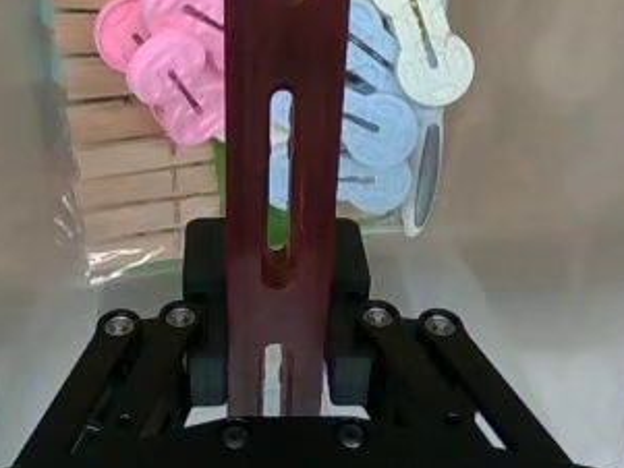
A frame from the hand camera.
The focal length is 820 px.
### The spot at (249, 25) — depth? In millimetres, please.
134 millimetres.

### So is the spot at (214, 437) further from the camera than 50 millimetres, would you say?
Yes.

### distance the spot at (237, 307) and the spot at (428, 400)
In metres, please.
0.039 metres.

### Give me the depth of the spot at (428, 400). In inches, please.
5.7 inches.

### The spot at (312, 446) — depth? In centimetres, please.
12.5 centimetres.

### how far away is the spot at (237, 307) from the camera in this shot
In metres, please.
0.158 metres.

